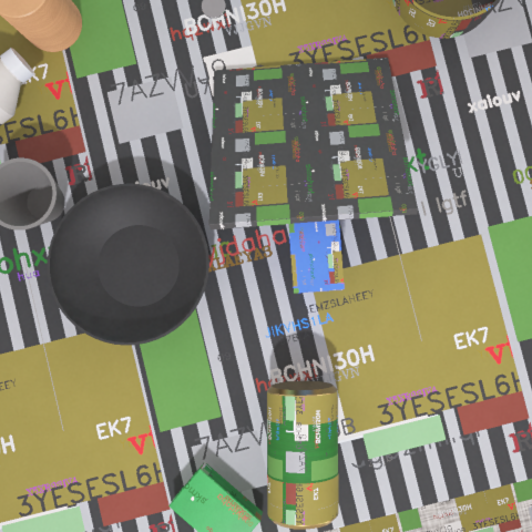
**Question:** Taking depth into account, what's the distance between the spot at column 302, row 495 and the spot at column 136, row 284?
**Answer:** Approximately 25.7 cm

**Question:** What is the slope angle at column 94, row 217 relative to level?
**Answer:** Approximately 40 deg

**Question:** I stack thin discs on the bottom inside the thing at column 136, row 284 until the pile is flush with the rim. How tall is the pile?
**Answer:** Approximately 3.3 cm

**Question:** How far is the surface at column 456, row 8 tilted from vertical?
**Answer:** Approximately 90 deg

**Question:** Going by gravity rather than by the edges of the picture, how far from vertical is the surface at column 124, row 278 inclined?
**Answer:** Approximately 90 deg

